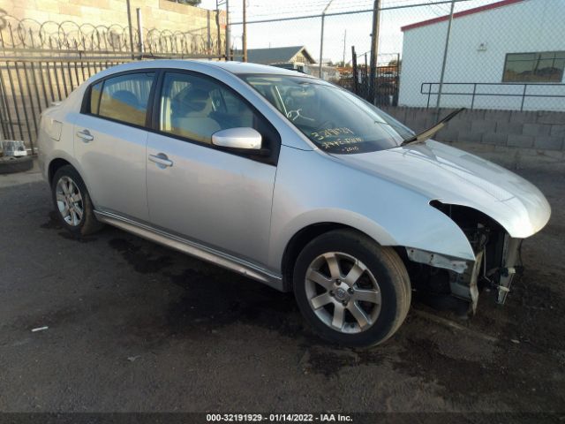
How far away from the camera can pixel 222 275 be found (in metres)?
3.70

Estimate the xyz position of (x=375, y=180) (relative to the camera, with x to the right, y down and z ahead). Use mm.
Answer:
(554, -186, 2508)

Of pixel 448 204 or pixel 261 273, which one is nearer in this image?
pixel 448 204

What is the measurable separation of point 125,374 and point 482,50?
20205 millimetres

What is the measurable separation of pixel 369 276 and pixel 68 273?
8.68 ft

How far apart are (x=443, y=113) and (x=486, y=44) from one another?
1275cm

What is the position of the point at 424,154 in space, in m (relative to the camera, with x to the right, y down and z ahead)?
(1.06, -0.43, 3.16)

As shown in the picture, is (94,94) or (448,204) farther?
(94,94)

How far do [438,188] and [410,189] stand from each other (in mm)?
190

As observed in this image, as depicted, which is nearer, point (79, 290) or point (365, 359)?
point (365, 359)

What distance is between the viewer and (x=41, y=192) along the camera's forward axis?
6066mm

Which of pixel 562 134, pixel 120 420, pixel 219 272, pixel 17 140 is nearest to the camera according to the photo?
pixel 120 420

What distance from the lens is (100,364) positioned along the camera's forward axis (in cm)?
253

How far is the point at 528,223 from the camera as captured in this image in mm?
2545

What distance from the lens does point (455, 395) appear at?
7.66 ft

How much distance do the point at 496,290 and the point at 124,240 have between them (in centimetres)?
346

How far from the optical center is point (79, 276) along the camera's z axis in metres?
3.63

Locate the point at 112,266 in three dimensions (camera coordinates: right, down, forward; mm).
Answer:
(-1538, 491, 3818)

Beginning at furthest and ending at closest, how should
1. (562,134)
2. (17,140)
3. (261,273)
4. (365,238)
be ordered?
1. (17,140)
2. (562,134)
3. (261,273)
4. (365,238)

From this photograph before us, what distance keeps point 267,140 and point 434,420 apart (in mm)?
1901

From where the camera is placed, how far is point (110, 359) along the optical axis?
8.45 ft

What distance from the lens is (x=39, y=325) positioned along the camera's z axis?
291 centimetres

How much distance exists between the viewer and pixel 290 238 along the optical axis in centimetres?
276
